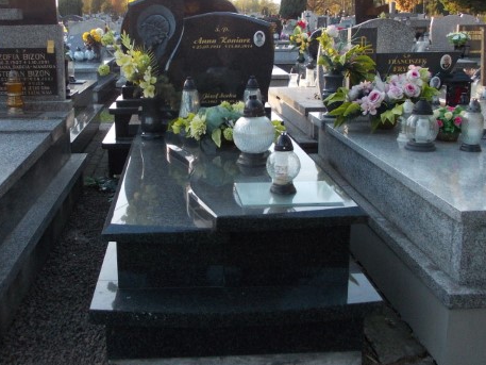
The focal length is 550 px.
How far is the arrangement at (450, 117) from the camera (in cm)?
288.5
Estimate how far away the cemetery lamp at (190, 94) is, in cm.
352.3
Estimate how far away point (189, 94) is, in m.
3.46
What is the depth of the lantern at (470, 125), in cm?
296.3
